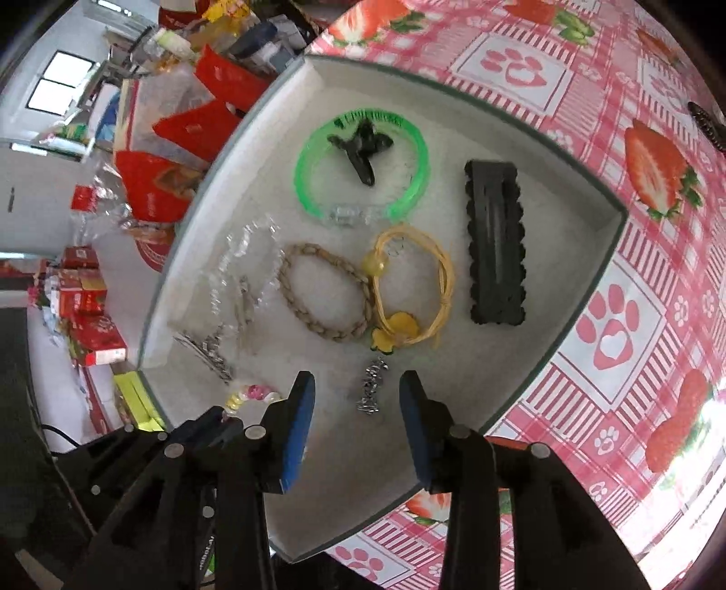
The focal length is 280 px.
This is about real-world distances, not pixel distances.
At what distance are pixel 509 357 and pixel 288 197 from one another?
0.156 m

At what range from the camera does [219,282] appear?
184mm

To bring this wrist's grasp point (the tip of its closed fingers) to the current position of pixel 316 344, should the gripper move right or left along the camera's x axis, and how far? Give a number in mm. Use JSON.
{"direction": "left", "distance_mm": 23}

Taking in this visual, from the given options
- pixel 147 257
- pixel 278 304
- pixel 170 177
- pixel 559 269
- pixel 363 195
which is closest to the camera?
pixel 559 269

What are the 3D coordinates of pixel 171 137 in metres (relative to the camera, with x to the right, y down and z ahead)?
(-0.272, -0.254, 0.285)

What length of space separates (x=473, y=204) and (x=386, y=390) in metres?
0.105

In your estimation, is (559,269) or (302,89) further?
(302,89)

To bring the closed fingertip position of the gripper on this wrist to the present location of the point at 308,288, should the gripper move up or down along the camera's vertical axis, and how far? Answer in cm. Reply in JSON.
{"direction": "up", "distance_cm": 4.9}

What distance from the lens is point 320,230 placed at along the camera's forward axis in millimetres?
153

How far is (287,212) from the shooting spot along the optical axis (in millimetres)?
162

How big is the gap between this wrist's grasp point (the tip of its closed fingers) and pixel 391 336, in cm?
2.9

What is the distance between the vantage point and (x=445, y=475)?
0.066 metres

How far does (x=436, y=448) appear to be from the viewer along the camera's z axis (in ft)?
0.238

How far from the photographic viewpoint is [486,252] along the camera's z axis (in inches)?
4.70

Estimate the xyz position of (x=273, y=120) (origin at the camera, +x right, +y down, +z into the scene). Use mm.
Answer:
(-56, -129, 153)

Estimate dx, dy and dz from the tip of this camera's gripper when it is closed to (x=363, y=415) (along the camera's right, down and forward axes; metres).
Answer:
(0.003, 0.022, 0.019)

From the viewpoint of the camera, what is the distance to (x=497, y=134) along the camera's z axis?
104mm

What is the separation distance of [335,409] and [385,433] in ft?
0.104

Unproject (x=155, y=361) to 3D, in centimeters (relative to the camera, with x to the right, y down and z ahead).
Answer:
(-18.6, 4.8, 20.7)

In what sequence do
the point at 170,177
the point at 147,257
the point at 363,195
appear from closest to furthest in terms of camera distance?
the point at 363,195 → the point at 170,177 → the point at 147,257

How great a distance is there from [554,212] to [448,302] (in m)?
0.075

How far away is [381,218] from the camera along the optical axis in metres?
0.132

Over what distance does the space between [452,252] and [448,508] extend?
0.153 metres

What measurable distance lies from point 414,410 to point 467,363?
50mm

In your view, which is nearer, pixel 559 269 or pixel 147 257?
pixel 559 269

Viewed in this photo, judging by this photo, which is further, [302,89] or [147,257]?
[147,257]

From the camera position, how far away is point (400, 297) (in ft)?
0.455
